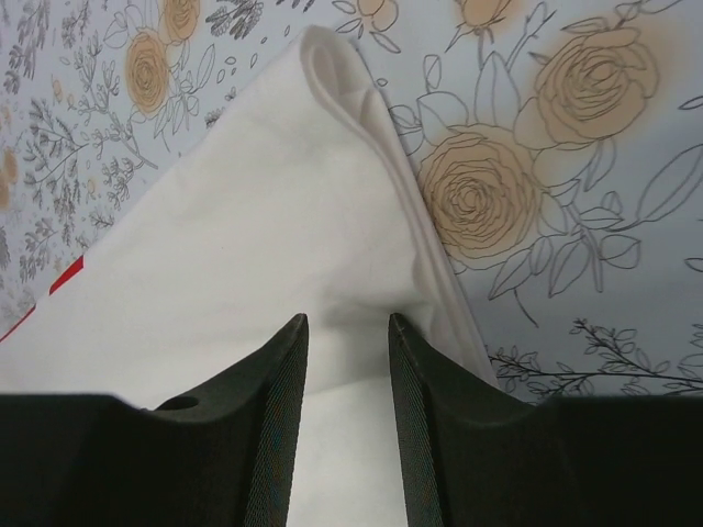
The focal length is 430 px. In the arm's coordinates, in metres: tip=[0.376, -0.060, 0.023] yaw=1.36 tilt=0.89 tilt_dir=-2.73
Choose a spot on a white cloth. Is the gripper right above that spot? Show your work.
White cloth: at (291, 214)
Spot straight below the gripper: (364, 316)
Offset right in the image ≈ -0.032 m
Offset up in the image ≈ 0.036 m
Image right, in the arm's axes = (cos(yaw), sin(yaw)) = (cos(1.36), sin(1.36)) = (0.209, 0.978)
Image up, in the arm's axes = (-sin(yaw), cos(yaw)) = (-0.978, 0.209)
Move = offset right × image right + offset up × image up = -0.032 × (0.209, 0.978) + 0.036 × (-0.978, 0.209) = (-0.042, -0.024) m
Goal = tip + move = (0.376, -0.060) + (-0.042, -0.024) = (0.334, -0.084) m
Length of the move = √((-0.042)² + (-0.024)²) = 0.048 m
Lined up (within 0.02 m)? 0.048 ≥ 0.02, so no
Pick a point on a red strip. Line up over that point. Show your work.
Red strip: at (77, 266)
Spot straight below the gripper: (364, 316)
Offset right in the image ≈ -0.235 m
Offset up in the image ≈ -0.006 m (measured in the arm's xy plane; from this camera angle, the point appears above the landing spot)
Image right, in the arm's axes = (cos(yaw), sin(yaw)) = (cos(1.36), sin(1.36)) = (0.209, 0.978)
Image up, in the arm's axes = (-sin(yaw), cos(yaw)) = (-0.978, 0.209)
Move = offset right × image right + offset up × image up = -0.235 × (0.209, 0.978) + (-0.006) × (-0.978, 0.209) = (-0.043, -0.231) m
Goal = tip + move = (0.376, -0.060) + (-0.043, -0.231) = (0.333, -0.291) m
Length of the move = √((-0.043)² + (-0.231)²) = 0.235 m
Lined up to begin with (within 0.02 m)? 0.235 ≥ 0.02, so no
